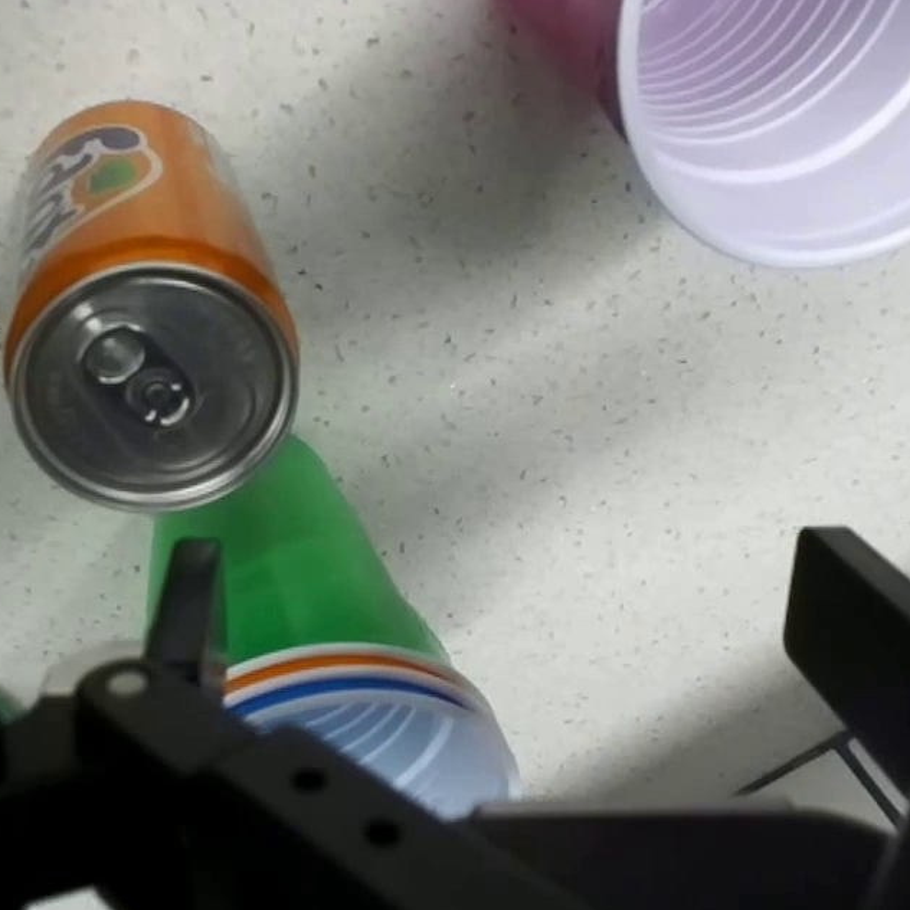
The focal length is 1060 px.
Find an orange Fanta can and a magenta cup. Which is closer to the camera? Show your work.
Orange Fanta can: pixel (150, 336), depth: about 19.2 cm
Magenta cup: pixel (835, 84), depth: about 21.4 cm
Compare the depths: 19.2 < 21.4
Closer: orange Fanta can
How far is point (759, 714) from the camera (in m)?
0.462
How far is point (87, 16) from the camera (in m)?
0.254
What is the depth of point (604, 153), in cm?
30.0
